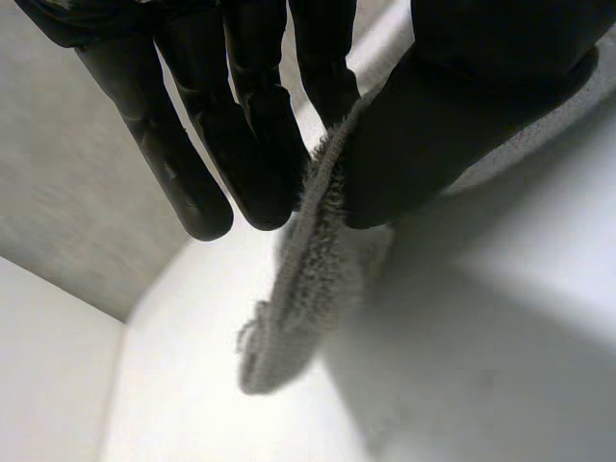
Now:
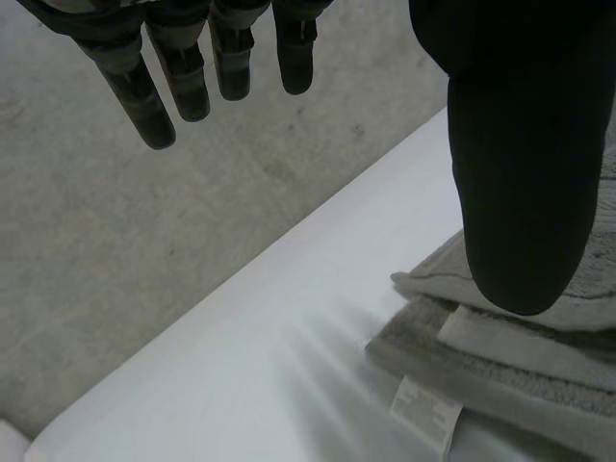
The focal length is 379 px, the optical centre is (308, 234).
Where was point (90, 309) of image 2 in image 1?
[144, 199]
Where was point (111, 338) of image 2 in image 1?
[169, 225]
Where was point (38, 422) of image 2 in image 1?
[123, 308]
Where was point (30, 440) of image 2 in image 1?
[122, 322]
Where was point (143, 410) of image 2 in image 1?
[224, 268]
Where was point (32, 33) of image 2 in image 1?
out of view
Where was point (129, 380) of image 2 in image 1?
[198, 255]
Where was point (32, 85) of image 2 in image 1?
out of view
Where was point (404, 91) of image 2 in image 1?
out of view
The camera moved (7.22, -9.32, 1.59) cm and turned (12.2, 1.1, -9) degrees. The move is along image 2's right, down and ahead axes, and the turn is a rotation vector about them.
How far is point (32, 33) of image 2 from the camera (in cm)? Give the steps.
In image 1: out of view, so can't triangulate
Depth ≈ 55.7 cm
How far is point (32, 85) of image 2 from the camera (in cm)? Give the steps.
In image 1: out of view, so can't triangulate
Depth ≈ 56.4 cm
